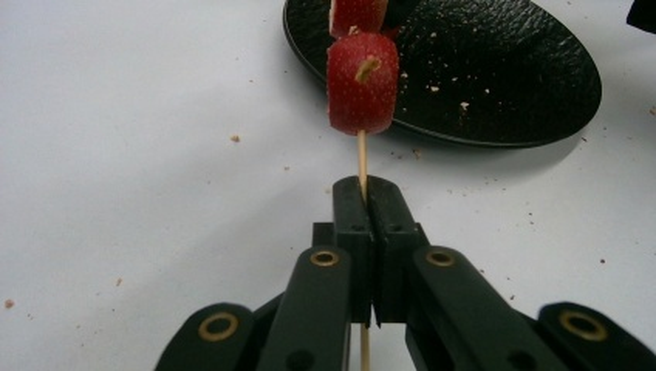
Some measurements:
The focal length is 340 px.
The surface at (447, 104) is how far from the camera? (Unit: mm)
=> 195
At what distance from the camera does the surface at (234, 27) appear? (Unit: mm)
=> 233
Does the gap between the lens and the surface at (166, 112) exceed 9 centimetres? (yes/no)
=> yes
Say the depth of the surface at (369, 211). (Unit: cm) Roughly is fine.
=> 9
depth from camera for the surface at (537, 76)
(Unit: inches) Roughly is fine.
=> 9
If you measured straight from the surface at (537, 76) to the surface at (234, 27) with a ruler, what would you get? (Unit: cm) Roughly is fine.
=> 21
